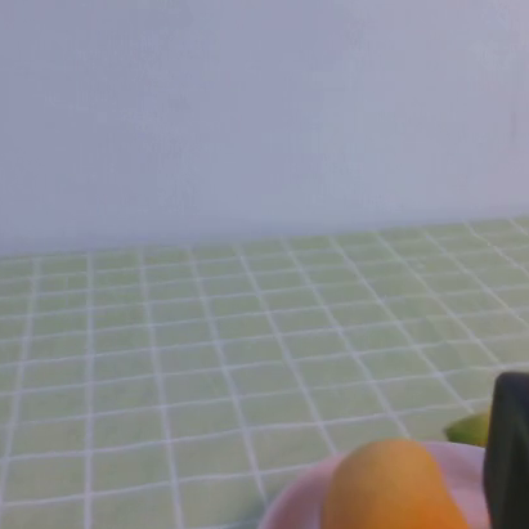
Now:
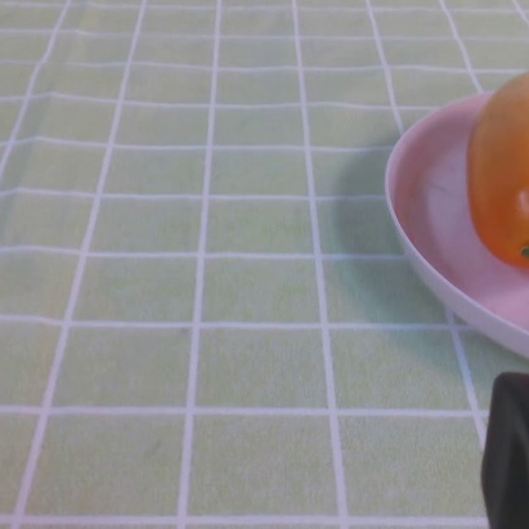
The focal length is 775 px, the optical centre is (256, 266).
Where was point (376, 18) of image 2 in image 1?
[232, 377]
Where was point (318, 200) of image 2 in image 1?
out of view
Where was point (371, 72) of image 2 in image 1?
[232, 436]
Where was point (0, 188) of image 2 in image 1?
out of view
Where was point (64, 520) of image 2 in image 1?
out of view
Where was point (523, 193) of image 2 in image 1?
out of view
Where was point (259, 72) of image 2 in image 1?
[130, 450]
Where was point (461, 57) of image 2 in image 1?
[309, 408]
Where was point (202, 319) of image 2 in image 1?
out of view
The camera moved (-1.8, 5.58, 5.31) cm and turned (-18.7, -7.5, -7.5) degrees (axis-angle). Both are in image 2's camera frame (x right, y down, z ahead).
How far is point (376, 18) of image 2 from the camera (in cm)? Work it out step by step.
Same point in image 1: (232, 377)
Lens distortion: small
With the camera's turn undone = (232, 377) rotated by (18.7, 7.5, 7.5) degrees = (337, 125)
Disparity in y = 125 - 18 = 107 px
Pixels from centre = 125 - 266 = -141 px
Depth = (focal length × move down - pixels from centre × move ahead) / disparity = (775 × 5.58 - (-141) × 5.31) / 107 = (4324.5 - (-748.71)) / 107 = 5073.21 / 107 = 47.4 cm
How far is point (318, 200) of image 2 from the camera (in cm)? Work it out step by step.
Same point in image 1: out of view, so can't triangulate
Estimated depth ≈ 35.0 cm
